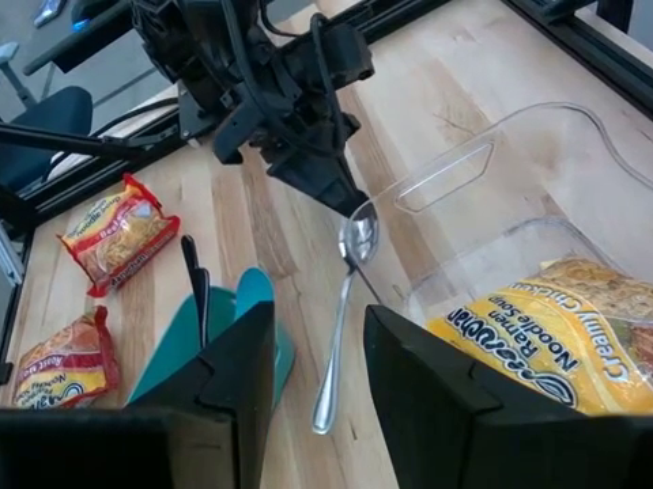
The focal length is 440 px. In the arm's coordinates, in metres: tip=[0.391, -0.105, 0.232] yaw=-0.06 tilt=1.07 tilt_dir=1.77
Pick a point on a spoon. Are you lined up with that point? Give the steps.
Spoon: at (329, 379)
Spot straight below the gripper: (453, 482)
Error right in the picture ≈ -0.078 m
Error up in the picture ≈ 0.078 m
Picture right, in the arm's axes = (cos(yaw), sin(yaw)) = (cos(-0.06), sin(-0.06)) = (0.998, -0.060)
Picture up, in the arm's axes = (-sin(yaw), cos(yaw)) = (0.060, 0.998)
Move = error right × picture right + error up × picture up = -0.078 × (0.998, -0.060) + 0.078 × (0.060, 0.998) = (-0.073, 0.083) m
Goal = tip + move = (0.391, -0.105) + (-0.073, 0.083) = (0.318, -0.022) m
Distance to move = √((-0.073)² + 0.083²) = 0.111 m
Lined up (within 0.02 m)? 0.111 ≥ 0.02, so no
